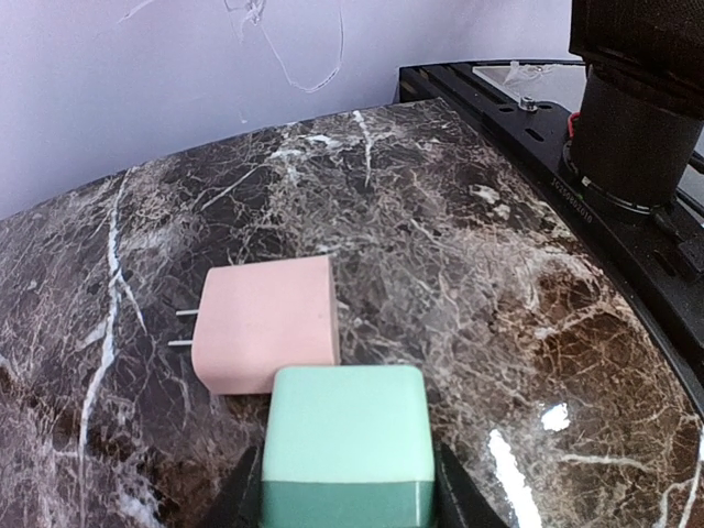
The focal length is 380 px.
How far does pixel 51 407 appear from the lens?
117 millimetres

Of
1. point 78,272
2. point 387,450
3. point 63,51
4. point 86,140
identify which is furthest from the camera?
point 86,140

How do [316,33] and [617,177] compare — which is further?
[316,33]

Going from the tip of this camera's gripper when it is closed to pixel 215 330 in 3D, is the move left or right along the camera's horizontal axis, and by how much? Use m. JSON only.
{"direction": "left", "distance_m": 0.040}

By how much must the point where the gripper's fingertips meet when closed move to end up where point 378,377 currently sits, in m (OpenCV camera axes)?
(0.007, -0.026, 0.000)

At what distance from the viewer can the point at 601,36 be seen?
10.2 cm

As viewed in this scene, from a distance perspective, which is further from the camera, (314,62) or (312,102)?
(312,102)

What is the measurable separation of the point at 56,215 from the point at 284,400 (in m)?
0.235

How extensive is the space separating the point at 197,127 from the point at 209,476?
0.947 feet

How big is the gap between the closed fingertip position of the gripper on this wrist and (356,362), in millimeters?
39

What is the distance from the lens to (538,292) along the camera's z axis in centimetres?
13.6

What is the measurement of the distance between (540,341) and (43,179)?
41.5 centimetres

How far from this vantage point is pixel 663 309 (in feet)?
0.374

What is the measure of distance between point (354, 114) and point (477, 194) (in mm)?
115

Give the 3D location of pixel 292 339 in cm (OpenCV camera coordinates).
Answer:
(-1.4, 2.0, 10.3)

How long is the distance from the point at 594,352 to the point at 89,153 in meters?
0.391

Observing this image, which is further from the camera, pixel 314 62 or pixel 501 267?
pixel 314 62

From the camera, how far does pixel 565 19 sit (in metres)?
0.300

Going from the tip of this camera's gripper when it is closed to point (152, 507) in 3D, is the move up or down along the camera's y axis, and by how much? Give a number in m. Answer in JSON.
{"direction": "down", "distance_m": 0.023}

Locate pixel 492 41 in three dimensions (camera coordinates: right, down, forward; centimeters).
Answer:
(14.9, -22.3, 31.1)

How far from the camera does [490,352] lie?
0.122 metres

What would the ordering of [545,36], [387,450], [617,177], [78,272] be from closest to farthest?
[387,450] < [617,177] < [78,272] < [545,36]

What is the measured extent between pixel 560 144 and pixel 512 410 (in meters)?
0.163

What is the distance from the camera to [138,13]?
217 mm

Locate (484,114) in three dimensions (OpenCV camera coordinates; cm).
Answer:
(9.3, -9.9, 22.4)

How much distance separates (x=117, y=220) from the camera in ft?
0.642

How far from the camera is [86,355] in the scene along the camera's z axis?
13.3cm
